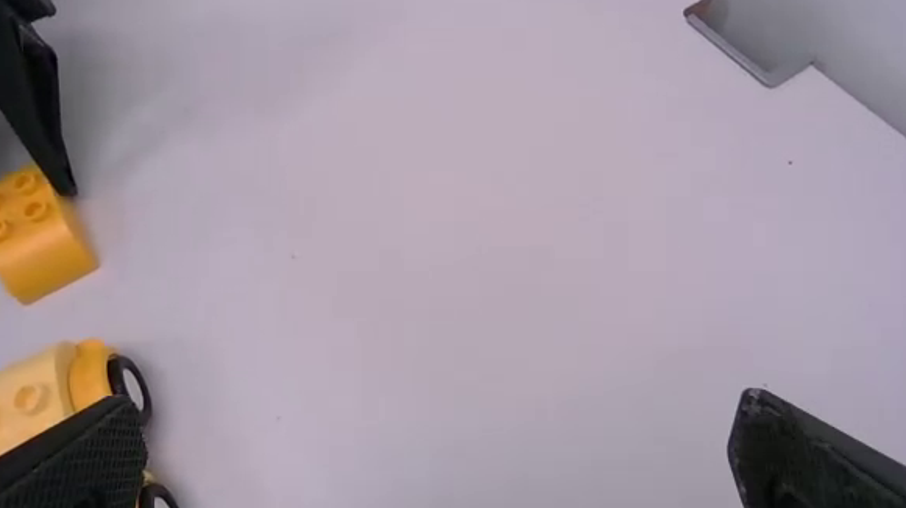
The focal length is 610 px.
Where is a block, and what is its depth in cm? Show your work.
Position in the image: (35, 243)
Edge pixels: (3, 180), (58, 289)
Size in the image = sqrt((58 - 3)^2 + (289 - 180)^2) = 122 px
Real size: about 5.2 cm
Depth = focal length * real size / size in the image = 610 * 5.2 / 122 = 26.0 cm
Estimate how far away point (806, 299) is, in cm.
25.2
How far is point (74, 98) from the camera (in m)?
0.308
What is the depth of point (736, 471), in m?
0.093
